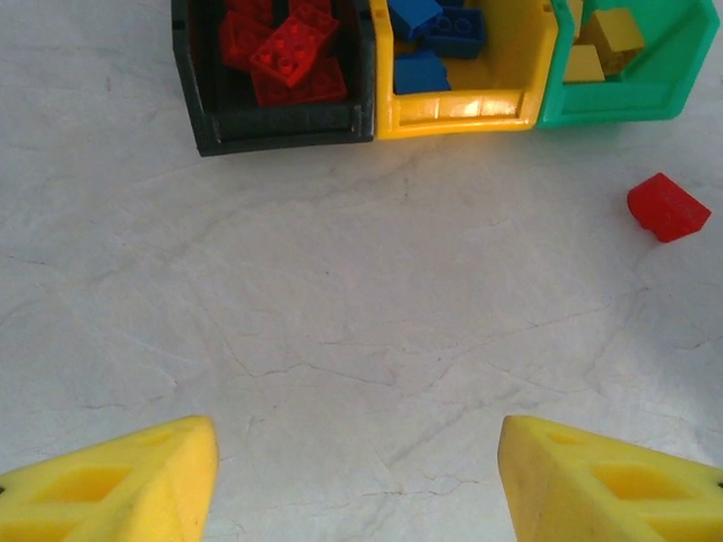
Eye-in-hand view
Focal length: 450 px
<question>The yellow bin located at (505, 106) is fixed in place; which horizontal direction should the red lego located at (661, 206) be shifted to reach it?</question>
<answer>left</answer>
<question>Toward the red lego located at (661, 206), does the yellow bin located at (505, 106) need to move up or down in the image?</question>
<answer>down</answer>
